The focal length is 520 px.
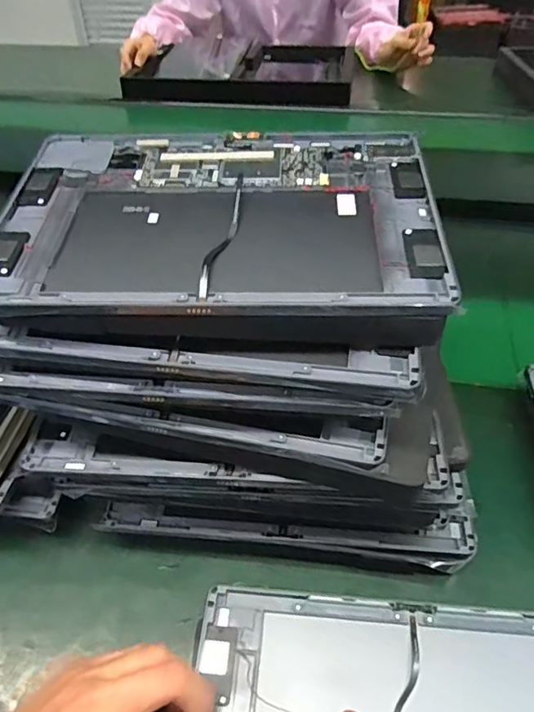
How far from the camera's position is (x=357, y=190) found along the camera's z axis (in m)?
0.32

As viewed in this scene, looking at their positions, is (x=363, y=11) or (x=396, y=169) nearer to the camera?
(x=396, y=169)

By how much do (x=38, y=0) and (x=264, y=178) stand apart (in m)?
2.52

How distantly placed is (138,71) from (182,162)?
0.79 metres

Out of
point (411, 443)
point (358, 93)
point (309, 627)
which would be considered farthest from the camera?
point (358, 93)

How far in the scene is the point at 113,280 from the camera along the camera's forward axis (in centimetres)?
28.0

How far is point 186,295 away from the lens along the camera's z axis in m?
0.27

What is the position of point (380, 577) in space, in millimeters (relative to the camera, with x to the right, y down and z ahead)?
(79, 153, 363)

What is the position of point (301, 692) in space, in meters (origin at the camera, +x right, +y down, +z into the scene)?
(0.020, 0.194, 0.302)

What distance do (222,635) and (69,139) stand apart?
34.0 cm

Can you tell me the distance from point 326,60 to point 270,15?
9.75 inches

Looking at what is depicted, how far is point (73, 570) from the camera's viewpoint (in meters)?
0.37

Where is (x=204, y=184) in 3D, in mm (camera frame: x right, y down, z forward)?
(-39, -107, 329)

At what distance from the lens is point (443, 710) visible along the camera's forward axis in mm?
293

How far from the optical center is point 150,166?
34.3cm

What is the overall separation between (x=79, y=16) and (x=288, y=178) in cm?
260.2

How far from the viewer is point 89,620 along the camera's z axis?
35.5 centimetres

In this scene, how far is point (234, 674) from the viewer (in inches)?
12.08

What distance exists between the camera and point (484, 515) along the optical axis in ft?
1.33

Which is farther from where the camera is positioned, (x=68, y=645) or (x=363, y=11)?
(x=363, y=11)

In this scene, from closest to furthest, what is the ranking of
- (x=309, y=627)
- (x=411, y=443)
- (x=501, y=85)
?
(x=411, y=443) < (x=309, y=627) < (x=501, y=85)

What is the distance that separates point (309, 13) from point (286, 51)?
0.20m

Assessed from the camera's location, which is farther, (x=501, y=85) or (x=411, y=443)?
(x=501, y=85)
